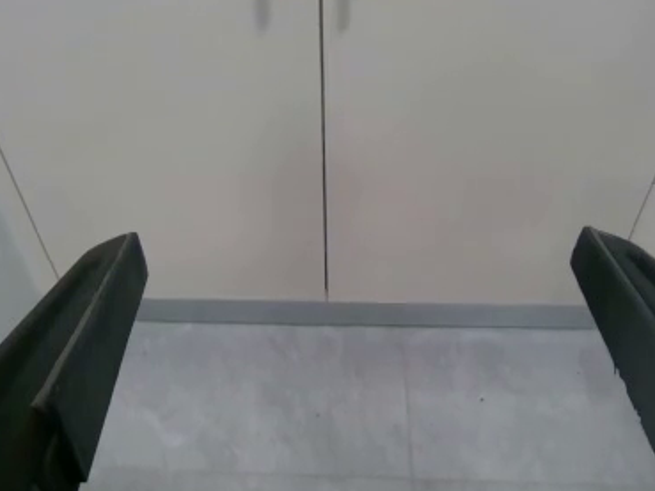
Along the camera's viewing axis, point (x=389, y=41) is 25.1in out.
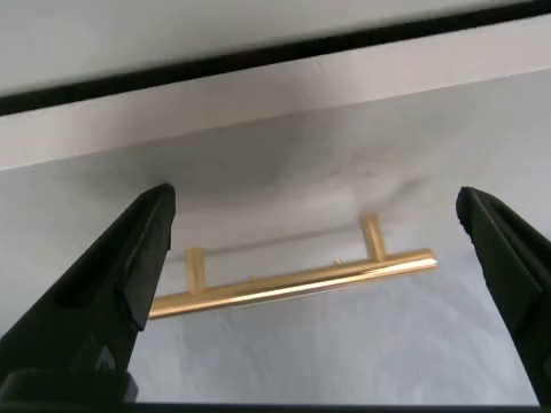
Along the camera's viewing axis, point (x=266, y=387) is 24.5in out.
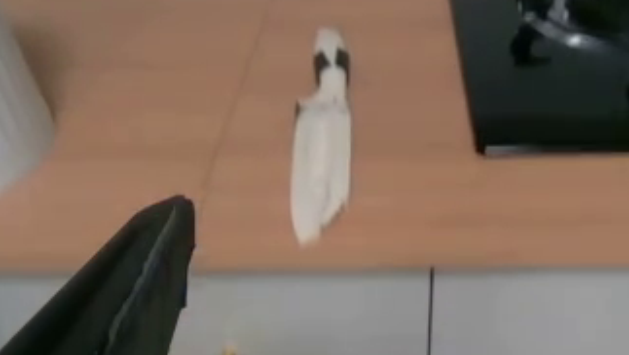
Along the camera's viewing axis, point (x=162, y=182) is 18.6in out.
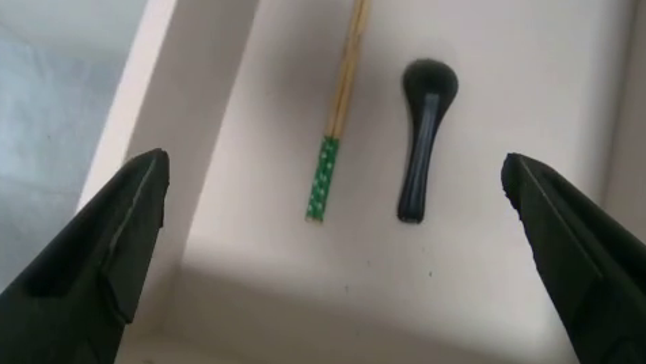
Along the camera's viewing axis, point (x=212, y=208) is 14.6in out.
